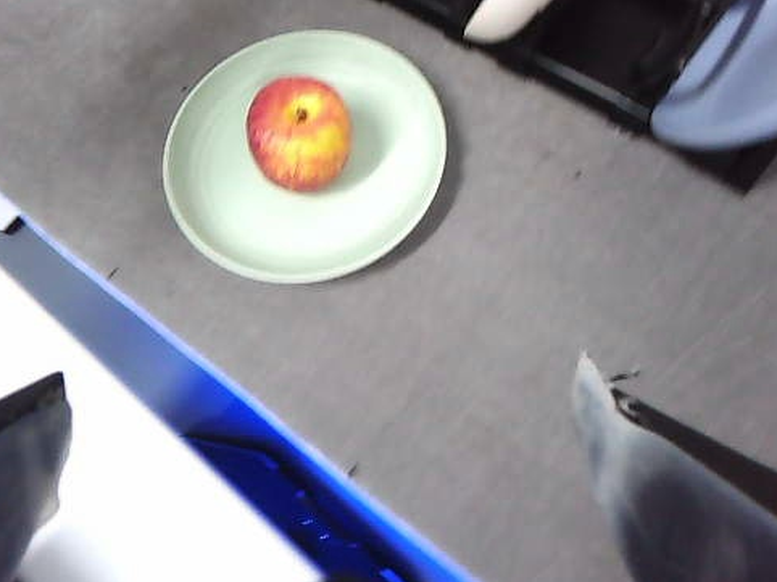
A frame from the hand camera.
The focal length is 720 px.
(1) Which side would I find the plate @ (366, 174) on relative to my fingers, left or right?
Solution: right
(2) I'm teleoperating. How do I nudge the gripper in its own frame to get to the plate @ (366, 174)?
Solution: right 27 millimetres, down 62 millimetres and forward 382 millimetres
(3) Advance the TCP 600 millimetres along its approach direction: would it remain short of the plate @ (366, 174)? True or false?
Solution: false
